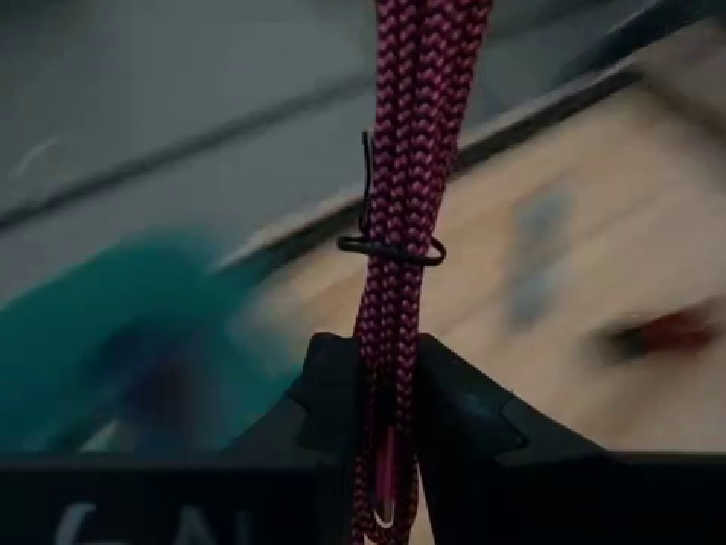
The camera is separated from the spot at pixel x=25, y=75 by 1.77 m.
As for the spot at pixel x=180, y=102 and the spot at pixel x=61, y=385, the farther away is the spot at pixel x=180, y=102.
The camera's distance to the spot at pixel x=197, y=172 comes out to 1.60 m.
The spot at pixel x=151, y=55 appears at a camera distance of 1.90 m.
